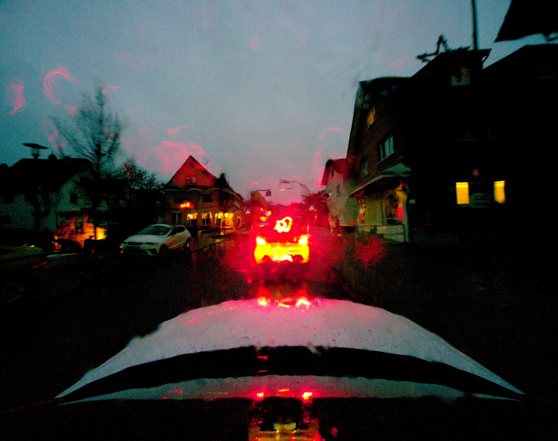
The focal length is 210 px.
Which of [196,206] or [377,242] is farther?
[196,206]

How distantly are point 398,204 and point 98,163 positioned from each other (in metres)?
13.4

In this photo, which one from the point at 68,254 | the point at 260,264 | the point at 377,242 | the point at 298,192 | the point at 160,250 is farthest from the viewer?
the point at 298,192

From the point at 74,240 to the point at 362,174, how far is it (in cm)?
1990

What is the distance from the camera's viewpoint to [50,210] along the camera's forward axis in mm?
25860

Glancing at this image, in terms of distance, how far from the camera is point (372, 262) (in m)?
6.70

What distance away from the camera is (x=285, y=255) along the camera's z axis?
6026mm

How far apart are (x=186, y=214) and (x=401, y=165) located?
113 ft

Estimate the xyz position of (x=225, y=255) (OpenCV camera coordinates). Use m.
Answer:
(-2.47, 1.57, 9.06)

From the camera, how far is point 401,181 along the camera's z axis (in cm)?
1057

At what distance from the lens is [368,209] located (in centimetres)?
1562

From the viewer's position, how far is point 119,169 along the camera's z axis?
7.84 metres

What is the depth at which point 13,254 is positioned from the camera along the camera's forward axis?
4241mm

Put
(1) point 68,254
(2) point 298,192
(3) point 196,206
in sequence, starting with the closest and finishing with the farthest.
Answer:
(1) point 68,254
(2) point 298,192
(3) point 196,206

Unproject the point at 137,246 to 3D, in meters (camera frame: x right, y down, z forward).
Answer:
(-6.36, 1.19, 9.11)

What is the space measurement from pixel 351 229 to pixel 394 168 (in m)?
13.4

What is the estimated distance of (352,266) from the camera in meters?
6.46

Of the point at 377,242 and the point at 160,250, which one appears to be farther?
the point at 377,242

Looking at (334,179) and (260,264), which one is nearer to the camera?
(260,264)

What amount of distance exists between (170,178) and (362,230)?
107 ft

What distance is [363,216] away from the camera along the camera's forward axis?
17.5 metres

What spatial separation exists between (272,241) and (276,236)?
20 centimetres

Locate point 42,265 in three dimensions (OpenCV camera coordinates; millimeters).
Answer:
(-5362, 1007, 4654)
